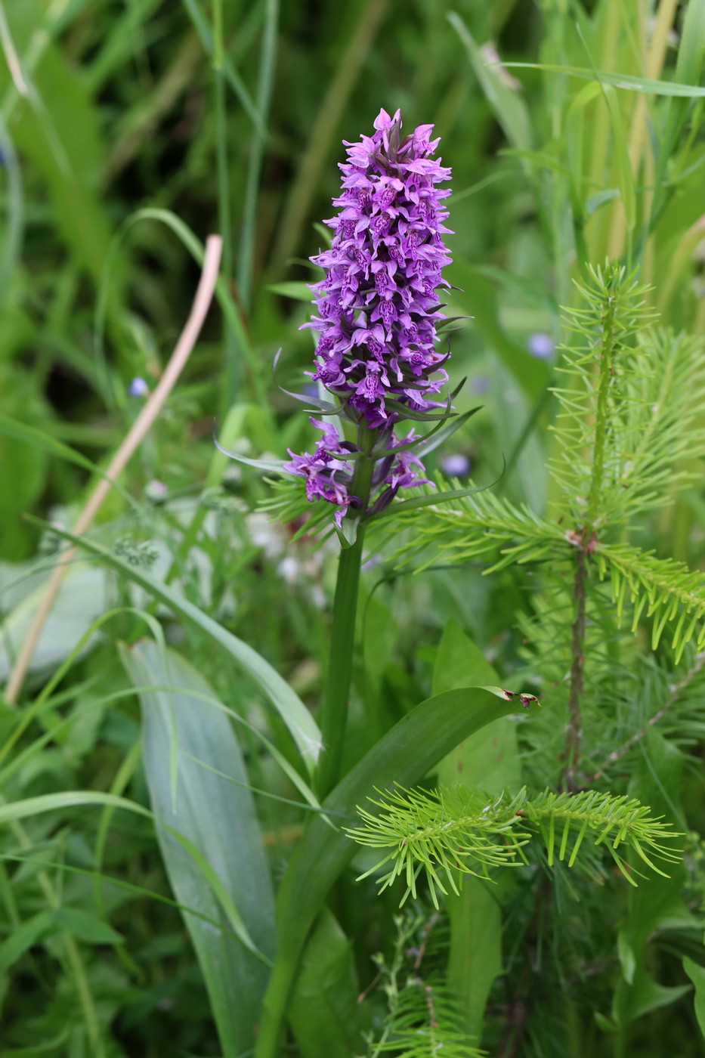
is the broad green leaf at (490, 777) over 2 inches wide
Format: JSON -> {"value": false}
Estimate the distance that separates the green orchid stem at (345, 632) and the conifer stem at (577, 675). Use inches. Format: JSON -> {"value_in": 3.1}
How much distance separates the camera from the spruce branch at (506, 821), in inches? Format: JSON -> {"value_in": 15.4}
I'm curious how long the spruce branch at (506, 821) is. Use inches. Format: JSON -> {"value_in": 3.3}
What's the depth to the broad green leaf at (490, 777), in inches? Format: JSON -> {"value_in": 17.5}
